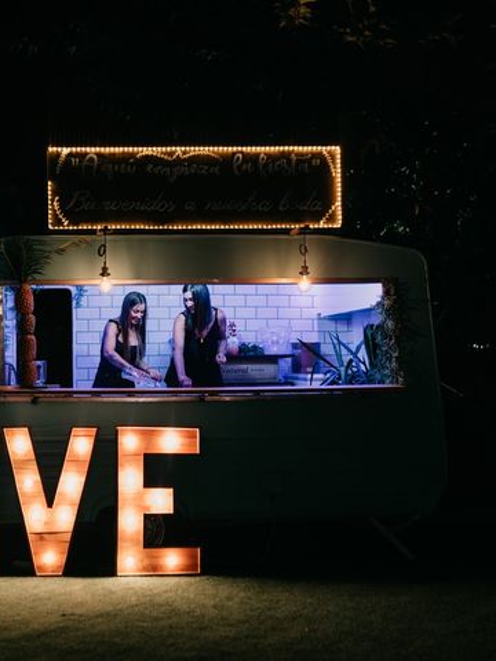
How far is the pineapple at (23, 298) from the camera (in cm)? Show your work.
Edges: (23, 283), (25, 314)
Real size ≈ 27.1 cm
Apparent size = √((25 - 23)² + (314 - 283)²) = 31 px
Focal length ≈ 900 px
Distance = focal length × real size / apparent size = 900 × 27.1 / 31 = 786.8 cm
